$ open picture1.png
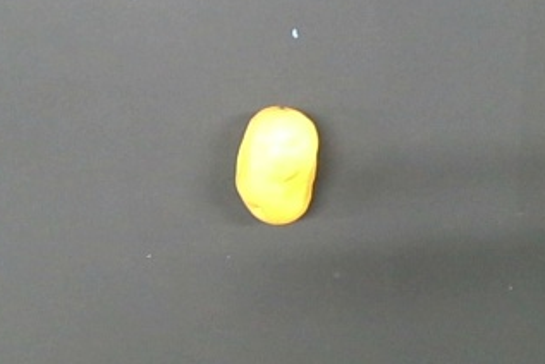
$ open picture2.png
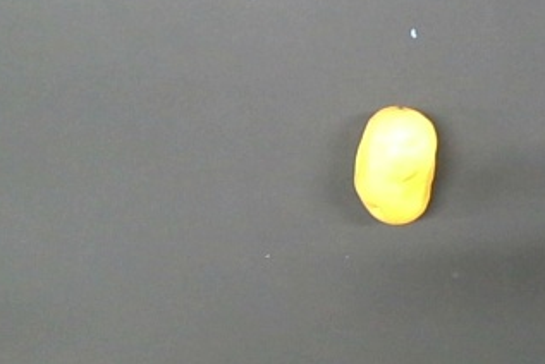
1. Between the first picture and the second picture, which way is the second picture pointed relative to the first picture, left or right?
Left.
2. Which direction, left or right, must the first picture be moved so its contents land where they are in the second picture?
Right.
